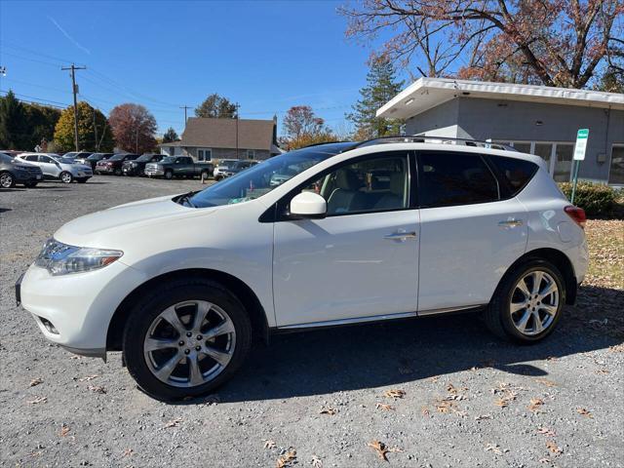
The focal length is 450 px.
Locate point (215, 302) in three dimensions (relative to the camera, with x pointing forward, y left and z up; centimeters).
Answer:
(305, 65, -47)

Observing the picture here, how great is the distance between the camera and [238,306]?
10.2 ft

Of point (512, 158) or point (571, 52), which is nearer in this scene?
point (512, 158)

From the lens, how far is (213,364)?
10.5 feet

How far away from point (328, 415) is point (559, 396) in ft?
5.64

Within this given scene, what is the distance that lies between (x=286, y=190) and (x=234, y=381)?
149 centimetres

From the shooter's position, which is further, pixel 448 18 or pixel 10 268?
pixel 448 18

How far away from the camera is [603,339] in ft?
14.1

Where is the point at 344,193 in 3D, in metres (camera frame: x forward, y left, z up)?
(3.49, -0.25, 0.31)

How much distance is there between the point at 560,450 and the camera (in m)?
2.66

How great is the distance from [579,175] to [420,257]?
14602 millimetres

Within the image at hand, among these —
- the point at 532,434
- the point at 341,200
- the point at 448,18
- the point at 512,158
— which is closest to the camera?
the point at 532,434

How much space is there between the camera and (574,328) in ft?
15.0

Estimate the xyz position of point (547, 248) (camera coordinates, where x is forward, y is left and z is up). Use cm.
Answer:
(400, -210, -13)

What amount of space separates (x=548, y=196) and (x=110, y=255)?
3690 mm

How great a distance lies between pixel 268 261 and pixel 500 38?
20960 mm

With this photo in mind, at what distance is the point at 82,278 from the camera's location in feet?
9.39

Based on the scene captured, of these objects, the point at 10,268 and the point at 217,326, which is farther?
the point at 10,268

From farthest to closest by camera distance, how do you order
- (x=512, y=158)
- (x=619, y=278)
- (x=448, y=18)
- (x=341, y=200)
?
(x=448, y=18) → (x=619, y=278) → (x=512, y=158) → (x=341, y=200)

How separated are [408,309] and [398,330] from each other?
90 cm

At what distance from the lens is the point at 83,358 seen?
3725mm

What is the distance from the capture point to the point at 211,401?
3115 mm

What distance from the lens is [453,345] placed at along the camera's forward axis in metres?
4.09
